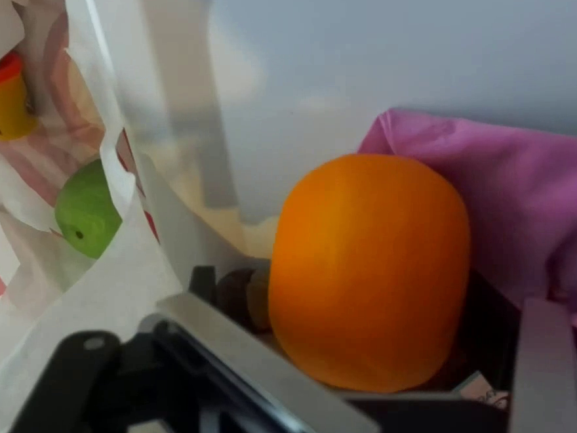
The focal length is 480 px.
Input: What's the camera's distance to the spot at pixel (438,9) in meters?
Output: Close to 0.155m.
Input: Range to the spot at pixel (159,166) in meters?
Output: The spot at pixel (159,166) sits about 0.200m away.
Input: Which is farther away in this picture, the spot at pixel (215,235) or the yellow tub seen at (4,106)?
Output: The yellow tub seen at (4,106) is further away.
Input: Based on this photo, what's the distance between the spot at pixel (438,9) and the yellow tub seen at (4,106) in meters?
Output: Just about 0.314m.
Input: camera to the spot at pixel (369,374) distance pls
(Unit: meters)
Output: That's 0.135m.
